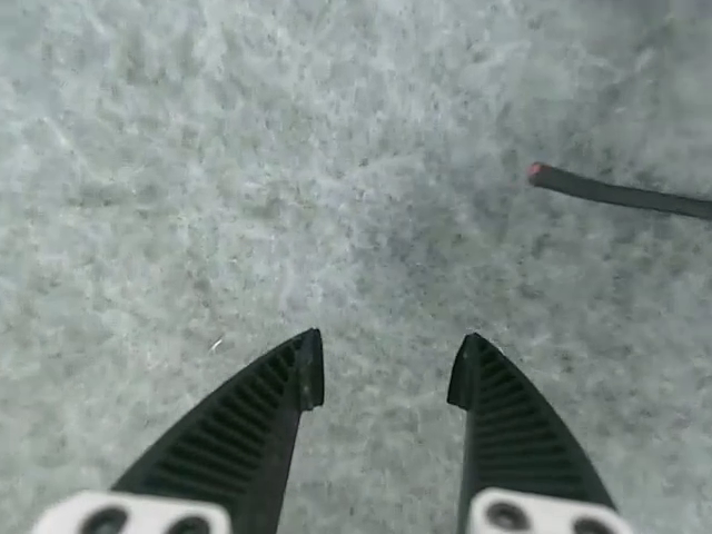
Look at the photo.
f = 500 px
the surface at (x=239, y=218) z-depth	0.148 m
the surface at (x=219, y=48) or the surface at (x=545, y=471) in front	The surface at (x=545, y=471)
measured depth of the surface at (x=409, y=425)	0.169 m
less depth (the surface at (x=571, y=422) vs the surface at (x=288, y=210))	The surface at (x=288, y=210)
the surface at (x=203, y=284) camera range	0.153 m
